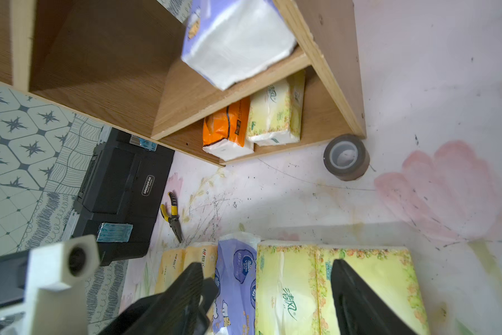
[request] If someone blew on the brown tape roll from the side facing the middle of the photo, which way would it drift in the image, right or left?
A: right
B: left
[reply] A
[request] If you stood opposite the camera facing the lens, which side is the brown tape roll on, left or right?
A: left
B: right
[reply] A
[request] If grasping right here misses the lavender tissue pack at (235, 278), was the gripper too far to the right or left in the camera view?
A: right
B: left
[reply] A
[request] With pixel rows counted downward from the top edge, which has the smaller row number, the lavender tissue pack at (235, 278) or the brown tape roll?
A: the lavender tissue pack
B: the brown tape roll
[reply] B
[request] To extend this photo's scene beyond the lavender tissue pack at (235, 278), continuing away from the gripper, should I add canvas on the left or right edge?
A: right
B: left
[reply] B
